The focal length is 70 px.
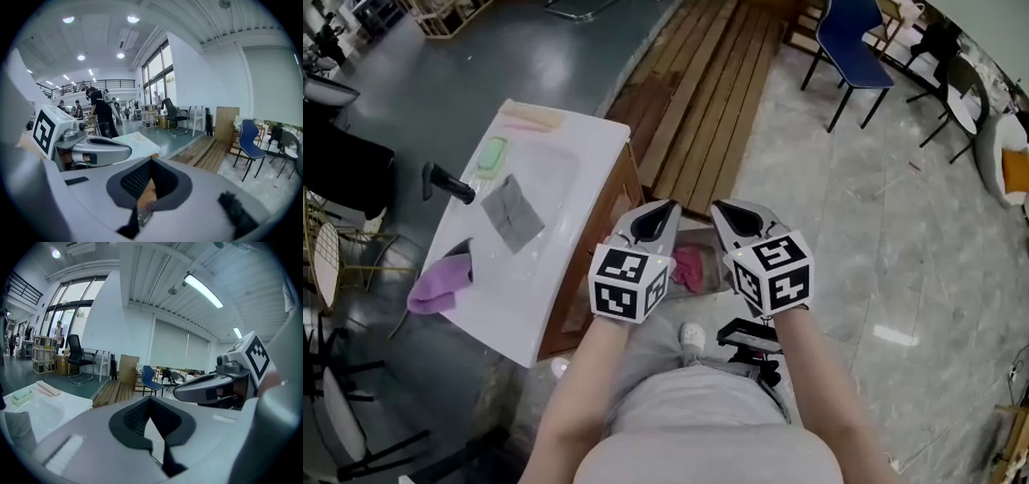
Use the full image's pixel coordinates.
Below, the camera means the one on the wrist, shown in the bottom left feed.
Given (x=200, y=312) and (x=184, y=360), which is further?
(x=184, y=360)

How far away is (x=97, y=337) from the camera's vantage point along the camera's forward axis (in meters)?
1.917

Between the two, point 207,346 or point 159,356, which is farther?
point 207,346

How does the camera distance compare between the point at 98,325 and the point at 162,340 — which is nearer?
the point at 98,325

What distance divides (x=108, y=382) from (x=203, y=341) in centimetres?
476.3

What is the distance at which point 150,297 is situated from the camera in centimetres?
177.5

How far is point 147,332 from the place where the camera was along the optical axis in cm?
234.9

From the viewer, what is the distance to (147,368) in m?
1.687

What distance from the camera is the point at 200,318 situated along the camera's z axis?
7.206 feet

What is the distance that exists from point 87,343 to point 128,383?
6.040 ft

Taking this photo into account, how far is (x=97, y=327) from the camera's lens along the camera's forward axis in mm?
1876

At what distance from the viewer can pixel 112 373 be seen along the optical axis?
2.032 m

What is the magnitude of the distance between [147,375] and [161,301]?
2345mm

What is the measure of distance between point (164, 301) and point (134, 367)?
235.2 cm

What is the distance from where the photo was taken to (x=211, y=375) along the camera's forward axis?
4.84 inches

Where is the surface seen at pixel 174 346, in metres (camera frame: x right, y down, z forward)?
(1.042, -0.617, 2.812)

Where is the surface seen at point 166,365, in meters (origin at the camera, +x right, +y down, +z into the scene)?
(0.704, 0.158, 2.777)
